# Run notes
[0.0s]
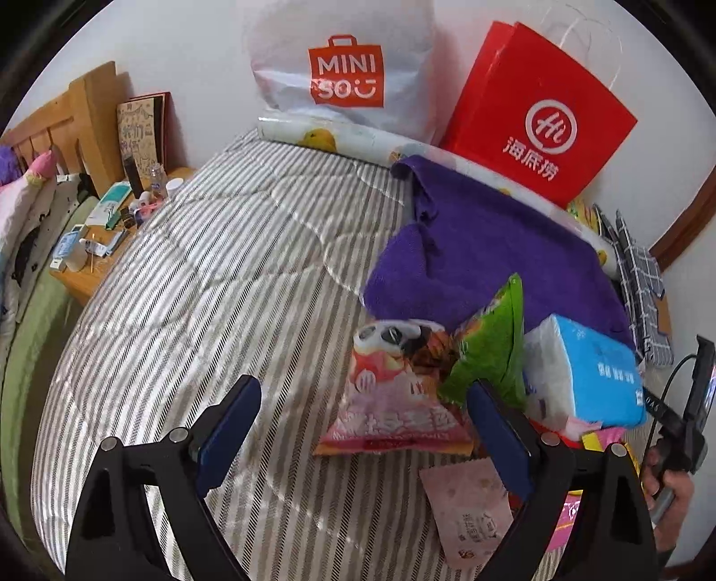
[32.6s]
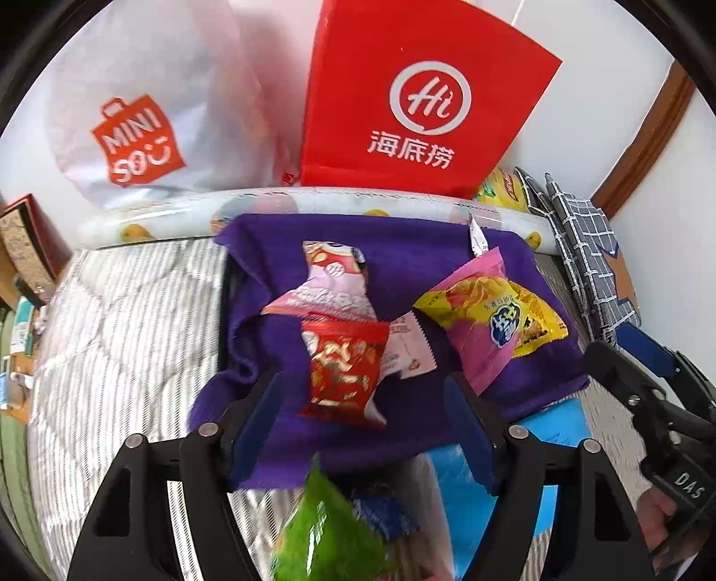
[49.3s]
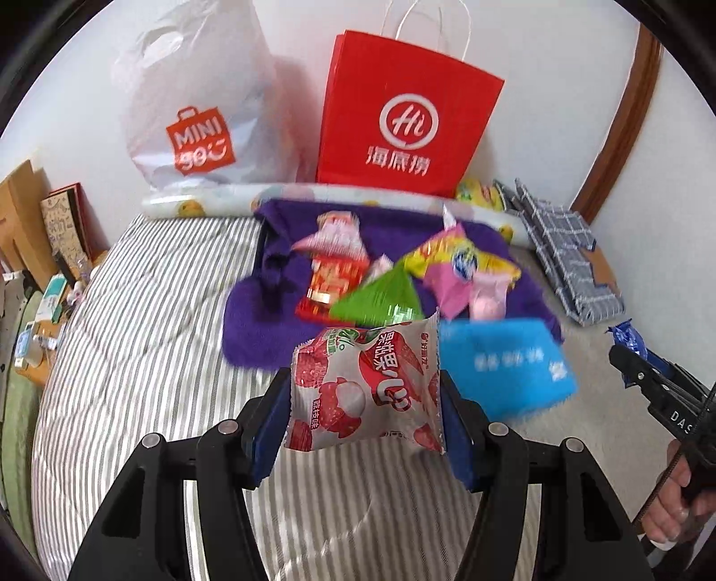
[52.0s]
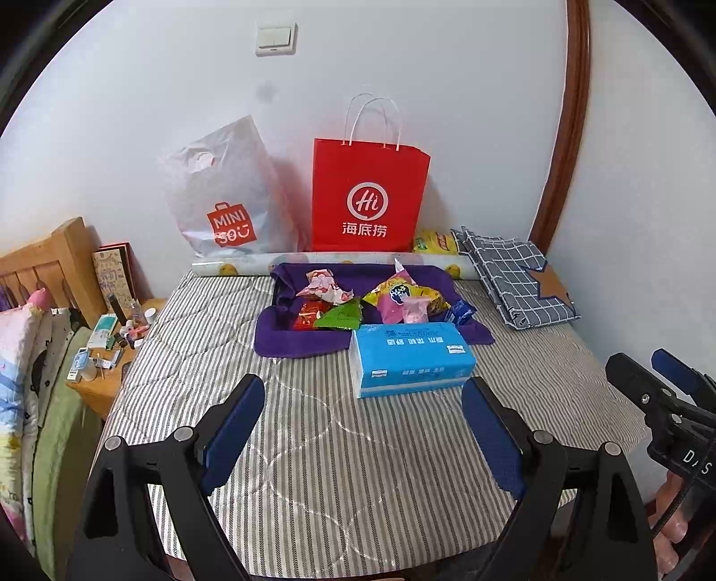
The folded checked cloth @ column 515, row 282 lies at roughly 580mm from the camera.
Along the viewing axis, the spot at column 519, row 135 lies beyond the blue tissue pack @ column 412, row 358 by 229mm.
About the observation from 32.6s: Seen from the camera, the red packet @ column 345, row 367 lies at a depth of 162mm.
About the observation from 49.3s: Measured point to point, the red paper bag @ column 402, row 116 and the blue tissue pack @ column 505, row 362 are 333mm apart.
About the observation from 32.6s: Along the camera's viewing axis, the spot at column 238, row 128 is 195mm out.
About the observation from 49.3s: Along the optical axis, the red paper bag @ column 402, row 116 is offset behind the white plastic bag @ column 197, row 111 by 86mm.
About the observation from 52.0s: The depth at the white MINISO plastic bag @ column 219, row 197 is 448mm.
